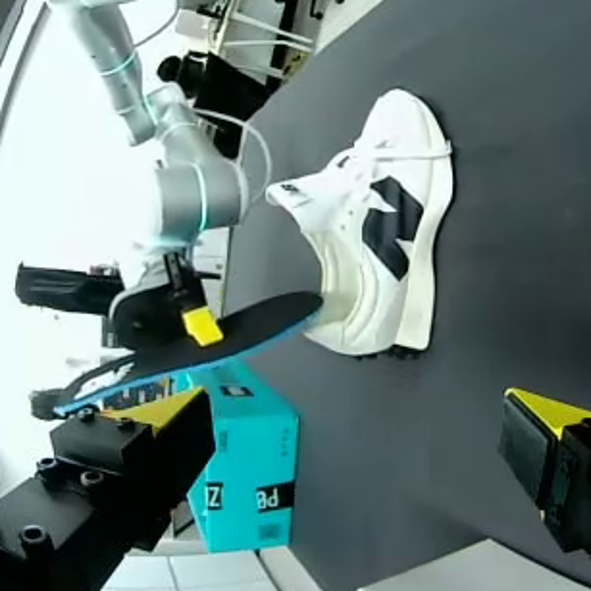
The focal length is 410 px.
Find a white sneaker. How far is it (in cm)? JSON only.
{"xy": [368, 212], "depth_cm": 38.4}
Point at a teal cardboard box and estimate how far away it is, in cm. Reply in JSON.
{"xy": [239, 497], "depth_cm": 55.9}
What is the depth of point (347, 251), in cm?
37.5
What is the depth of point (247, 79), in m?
2.576
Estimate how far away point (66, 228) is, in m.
2.684
